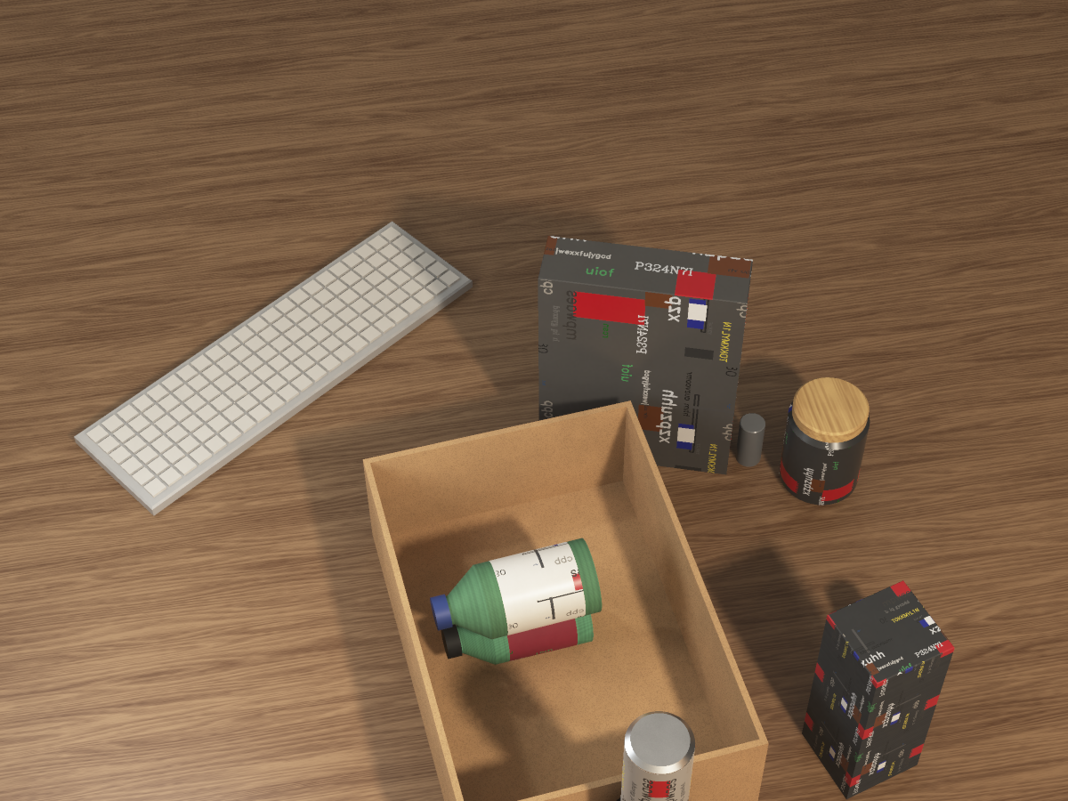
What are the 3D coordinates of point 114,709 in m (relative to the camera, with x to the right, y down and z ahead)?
(-0.382, 0.282, 1.668)

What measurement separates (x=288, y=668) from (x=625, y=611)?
0.319 m

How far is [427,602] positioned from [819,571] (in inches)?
14.82

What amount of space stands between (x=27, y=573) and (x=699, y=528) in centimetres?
65.3

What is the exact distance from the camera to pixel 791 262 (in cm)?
201.9

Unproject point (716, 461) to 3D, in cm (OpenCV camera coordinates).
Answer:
(18.1, 6.1, 181.9)

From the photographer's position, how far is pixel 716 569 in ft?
5.778

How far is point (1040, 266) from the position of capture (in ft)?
6.604

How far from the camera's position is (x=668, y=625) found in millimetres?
1718

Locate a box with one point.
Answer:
(876, 688)

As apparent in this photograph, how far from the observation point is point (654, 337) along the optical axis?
1.693 meters

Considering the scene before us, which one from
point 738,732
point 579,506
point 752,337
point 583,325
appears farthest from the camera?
point 752,337

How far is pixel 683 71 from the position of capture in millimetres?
2225

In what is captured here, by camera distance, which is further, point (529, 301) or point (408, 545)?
point (529, 301)

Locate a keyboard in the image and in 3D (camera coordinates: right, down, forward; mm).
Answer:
(271,367), at (-274, -35, 1909)

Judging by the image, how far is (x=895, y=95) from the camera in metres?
2.194

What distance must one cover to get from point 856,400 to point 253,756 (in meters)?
0.652

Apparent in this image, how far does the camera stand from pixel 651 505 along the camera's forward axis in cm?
172.4

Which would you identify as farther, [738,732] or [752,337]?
[752,337]
